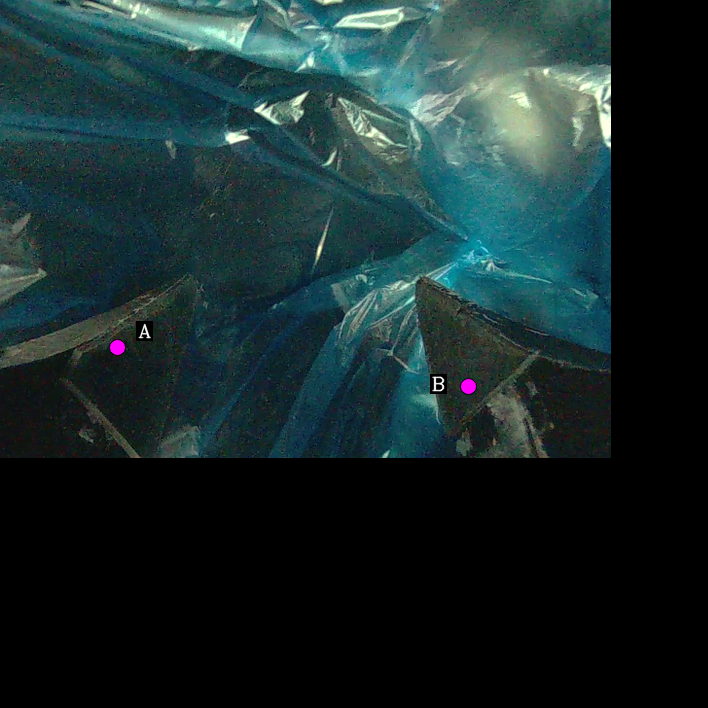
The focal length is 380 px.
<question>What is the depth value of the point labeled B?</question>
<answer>0.097m.</answer>
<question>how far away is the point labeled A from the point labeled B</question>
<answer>0.088m.</answer>
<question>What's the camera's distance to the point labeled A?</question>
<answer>0.089m.</answer>
